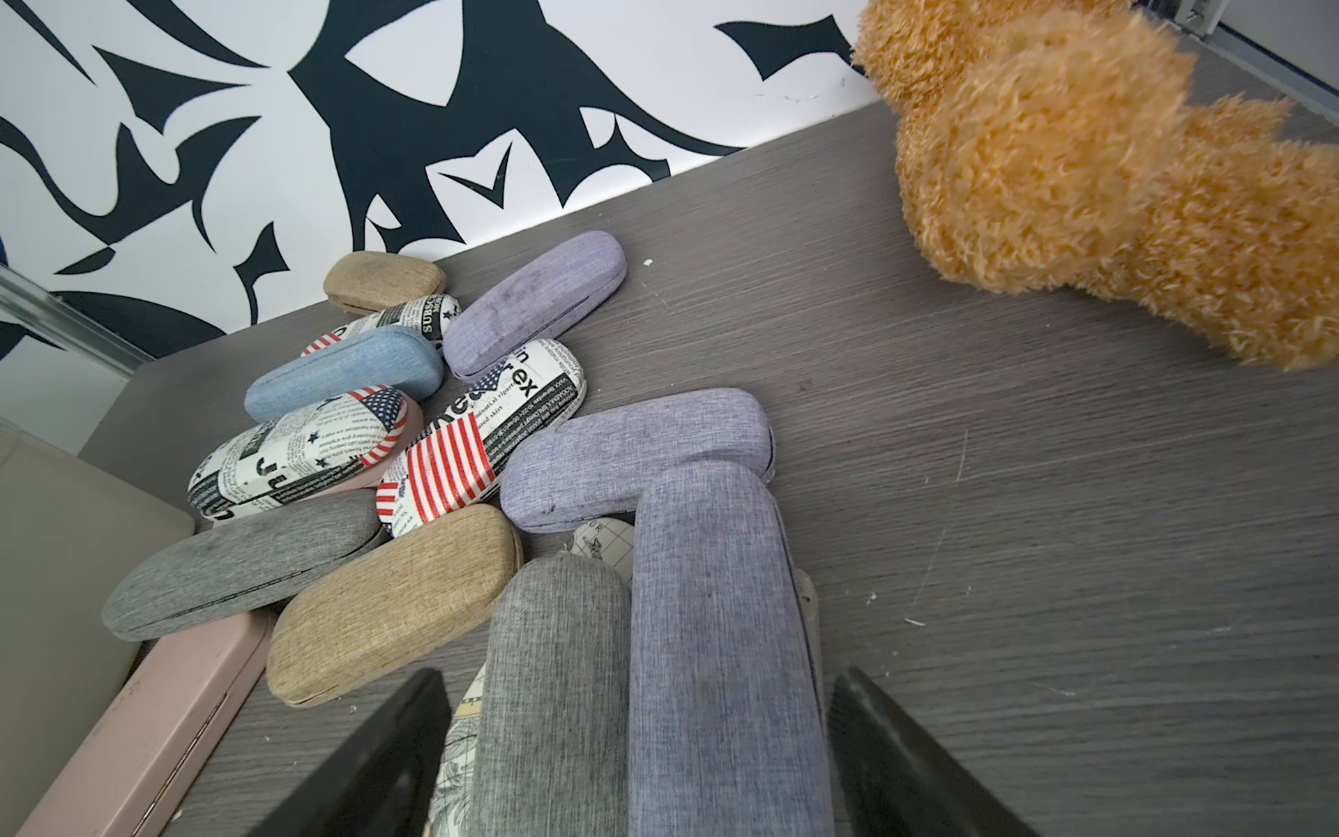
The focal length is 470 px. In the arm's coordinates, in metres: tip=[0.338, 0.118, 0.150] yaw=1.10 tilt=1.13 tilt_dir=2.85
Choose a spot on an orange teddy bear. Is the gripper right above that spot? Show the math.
Orange teddy bear: pixel (1067, 176)
Spot straight below the gripper: (726, 727)
Error right in the image ≈ 0.121 m
Error up in the image ≈ 0.112 m
Image right, in the arm's axes = (cos(yaw), sin(yaw)) = (cos(1.10), sin(1.10)) = (0.454, 0.891)
Image up, in the arm's axes = (-sin(yaw), cos(yaw)) = (-0.891, 0.454)
Move = error right · image right + error up · image up = 0.121 · (0.454, 0.891) + 0.112 · (-0.891, 0.454) = (-0.045, 0.159) m
Target = tip + move = (0.338, 0.118) + (-0.045, 0.159) = (0.293, 0.277) m
Distance to move = √((-0.045)² + 0.159²) = 0.165 m
Lined up (within 0.02 m)? 0.165 ≥ 0.02, so no
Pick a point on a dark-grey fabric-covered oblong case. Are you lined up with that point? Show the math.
Dark-grey fabric-covered oblong case: pixel (253, 562)
Spot straight below the gripper: (726, 727)
Error right in the image ≈ -0.277 m
Error up in the image ≈ 0.085 m
Image right, in the arm's axes = (cos(yaw), sin(yaw)) = (cos(1.10), sin(1.10)) = (0.454, 0.891)
Image up, in the arm's axes = (-sin(yaw), cos(yaw)) = (-0.891, 0.454)
Move = error right · image right + error up · image up = -0.277 · (0.454, 0.891) + 0.085 · (-0.891, 0.454) = (-0.201, -0.208) m
Target = tip + move = (0.338, 0.118) + (-0.201, -0.208) = (0.137, -0.090) m
Distance to move = √((-0.201)² + (-0.208)²) = 0.289 m
Lined up (within 0.02 m)? 0.289 ≥ 0.02, so no
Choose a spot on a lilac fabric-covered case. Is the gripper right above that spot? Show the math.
Lilac fabric-covered case: pixel (537, 303)
Spot straight below the gripper: (726, 727)
Error right in the image ≈ -0.121 m
Error up in the image ≈ 0.254 m
Image right, in the arm's axes = (cos(yaw), sin(yaw)) = (cos(1.10), sin(1.10)) = (0.454, 0.891)
Image up, in the arm's axes = (-sin(yaw), cos(yaw)) = (-0.891, 0.454)
Move = error right · image right + error up · image up = -0.121 · (0.454, 0.891) + 0.254 · (-0.891, 0.454) = (-0.281, 0.008) m
Target = tip + move = (0.338, 0.118) + (-0.281, 0.008) = (0.057, 0.126) m
Distance to move = √((-0.281)² + 0.008²) = 0.281 m
Lined up (within 0.02 m)? 0.281 ≥ 0.02, so no
